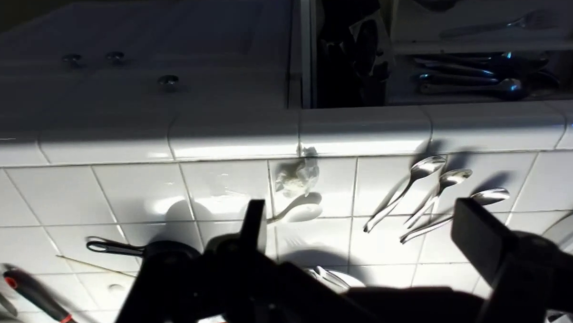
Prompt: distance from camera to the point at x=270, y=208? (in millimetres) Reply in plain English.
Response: The distance from the camera to the point at x=270, y=208 is 486mm.

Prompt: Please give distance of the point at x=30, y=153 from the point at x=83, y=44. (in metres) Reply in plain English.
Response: As the crow flies, the point at x=30, y=153 to the point at x=83, y=44 is 0.414m.

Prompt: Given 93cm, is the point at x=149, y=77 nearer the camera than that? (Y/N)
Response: Y

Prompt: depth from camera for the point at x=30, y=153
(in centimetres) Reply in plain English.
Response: The point at x=30, y=153 appears at a camera distance of 44.0cm.

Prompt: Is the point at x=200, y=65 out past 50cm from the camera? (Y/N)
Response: Y

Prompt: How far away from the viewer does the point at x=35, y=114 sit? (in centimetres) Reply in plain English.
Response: The point at x=35, y=114 has a depth from the camera of 48.8cm.

